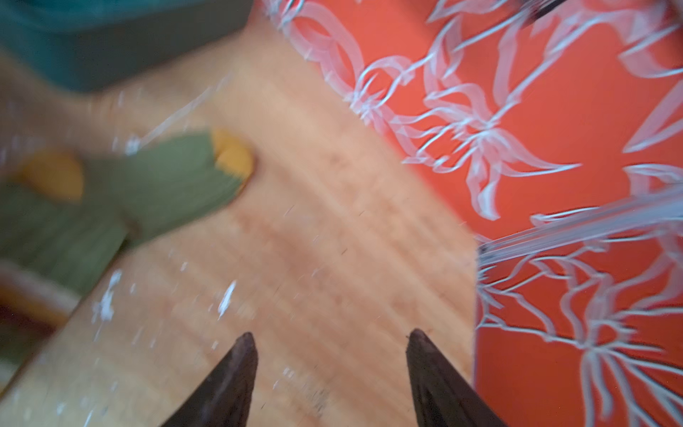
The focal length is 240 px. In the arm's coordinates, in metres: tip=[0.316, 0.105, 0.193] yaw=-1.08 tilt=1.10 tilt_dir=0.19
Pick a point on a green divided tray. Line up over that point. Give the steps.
Green divided tray: pixel (86, 43)
Going straight down, the gripper lands at: (233, 356)
Error right in the picture ≈ -0.177 m
Error up in the picture ≈ 0.208 m
Picture right, in the arm's axes = (cos(yaw), sin(yaw)) = (cos(-1.08), sin(-1.08)) = (0.471, -0.882)
Picture up, in the arm's axes = (-sin(yaw), cos(yaw)) = (0.882, 0.471)
Move = error right * picture right + error up * picture up = -0.177 * (0.471, -0.882) + 0.208 * (0.882, 0.471) = (0.100, 0.254) m
Goal = tip + move = (0.316, 0.105) + (0.100, 0.254) = (0.416, 0.359) m
Length of the move = sqrt(0.100^2 + 0.254^2) = 0.273 m
Lined up before moving (within 0.02 m)? 0.273 >= 0.02, so no
